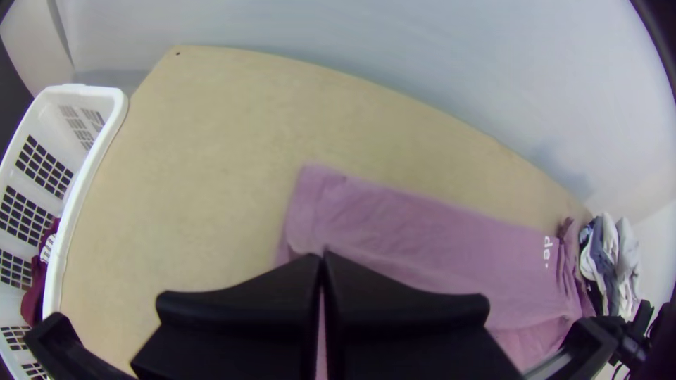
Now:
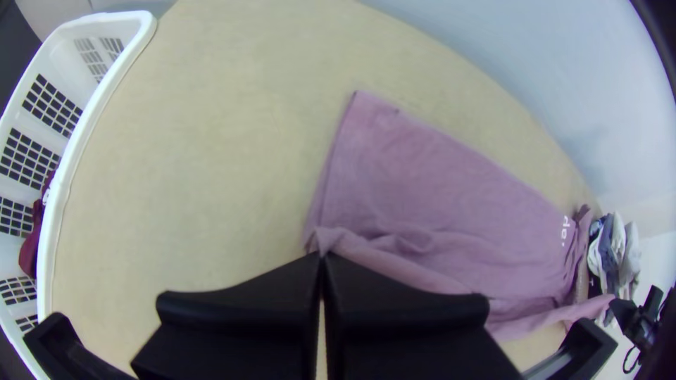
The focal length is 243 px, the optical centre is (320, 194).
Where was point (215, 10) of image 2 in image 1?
[177, 90]
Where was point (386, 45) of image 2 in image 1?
[336, 107]
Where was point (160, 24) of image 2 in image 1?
[131, 104]
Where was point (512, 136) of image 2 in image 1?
[478, 172]
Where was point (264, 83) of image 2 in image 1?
[220, 166]
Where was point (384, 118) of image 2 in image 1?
[334, 187]
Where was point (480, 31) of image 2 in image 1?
[434, 70]
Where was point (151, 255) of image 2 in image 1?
[139, 322]
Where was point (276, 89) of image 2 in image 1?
[231, 172]
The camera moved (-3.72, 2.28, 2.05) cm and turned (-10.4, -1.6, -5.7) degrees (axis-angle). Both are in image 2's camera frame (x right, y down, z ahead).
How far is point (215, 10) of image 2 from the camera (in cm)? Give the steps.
Same point in image 1: (177, 90)
Lens distortion: too large to triangulate
Depth by eye ≈ 20.7 cm
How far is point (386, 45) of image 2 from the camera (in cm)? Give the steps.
Same point in image 1: (336, 107)
Lens distortion: too large to triangulate
Depth by eye ≈ 24.1 cm
